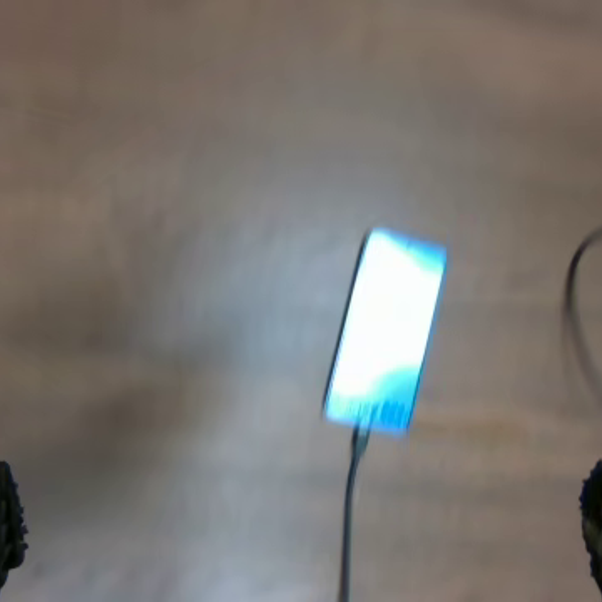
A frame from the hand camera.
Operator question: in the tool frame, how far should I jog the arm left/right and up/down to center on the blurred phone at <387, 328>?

You'd move 8.4cm right and 15.1cm down.

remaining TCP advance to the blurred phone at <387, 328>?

It's 33.4cm.

